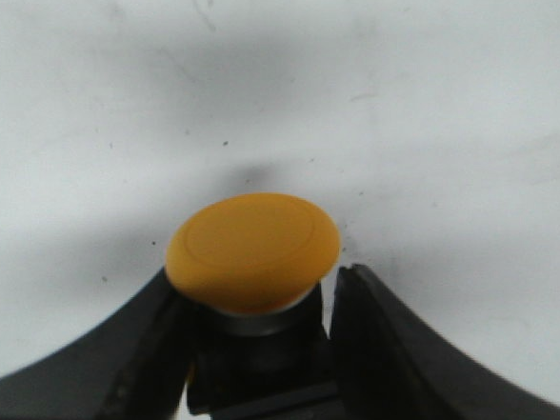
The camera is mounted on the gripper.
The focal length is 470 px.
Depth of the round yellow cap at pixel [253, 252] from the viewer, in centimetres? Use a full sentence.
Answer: The distance from the camera to the round yellow cap at pixel [253, 252] is 10.1 centimetres.
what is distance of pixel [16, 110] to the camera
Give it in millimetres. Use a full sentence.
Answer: Relative to the camera, pixel [16, 110] sits at a depth of 157 millimetres.
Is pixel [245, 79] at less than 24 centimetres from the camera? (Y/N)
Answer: Y
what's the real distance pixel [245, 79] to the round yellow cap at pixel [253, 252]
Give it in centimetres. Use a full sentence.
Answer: The segment joining pixel [245, 79] and the round yellow cap at pixel [253, 252] has a length of 8.3 centimetres.
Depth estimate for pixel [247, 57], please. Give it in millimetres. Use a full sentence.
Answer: The depth of pixel [247, 57] is 161 millimetres.
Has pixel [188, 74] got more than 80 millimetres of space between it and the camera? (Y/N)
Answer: Y
